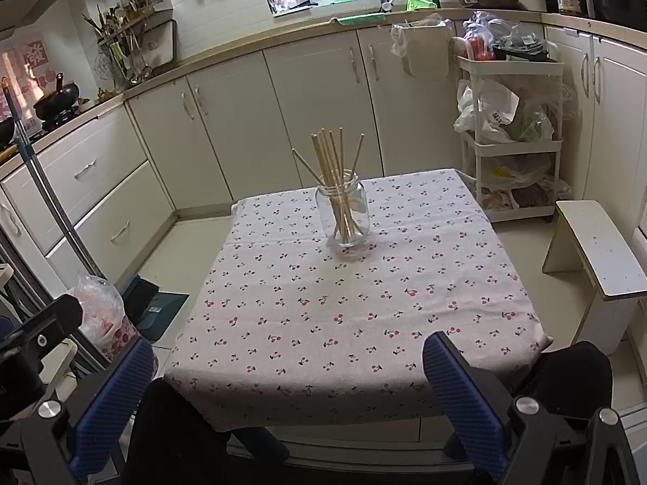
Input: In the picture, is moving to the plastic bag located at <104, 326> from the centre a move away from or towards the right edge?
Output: Away from
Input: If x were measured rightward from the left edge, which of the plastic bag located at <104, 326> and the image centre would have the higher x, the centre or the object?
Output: The centre
